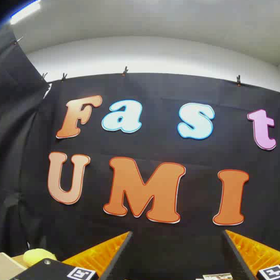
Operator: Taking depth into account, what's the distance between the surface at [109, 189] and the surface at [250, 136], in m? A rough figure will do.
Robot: 0.80 meters
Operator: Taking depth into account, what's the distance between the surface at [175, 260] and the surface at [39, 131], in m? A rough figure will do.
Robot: 1.25 meters
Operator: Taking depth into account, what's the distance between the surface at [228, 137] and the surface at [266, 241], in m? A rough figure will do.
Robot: 0.67 meters
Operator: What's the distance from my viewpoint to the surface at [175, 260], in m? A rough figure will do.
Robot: 0.56 meters
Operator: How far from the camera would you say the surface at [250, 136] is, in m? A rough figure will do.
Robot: 0.78 meters
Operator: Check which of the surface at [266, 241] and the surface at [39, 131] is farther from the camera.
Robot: The surface at [39, 131]
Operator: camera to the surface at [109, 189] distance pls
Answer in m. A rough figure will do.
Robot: 0.78 meters
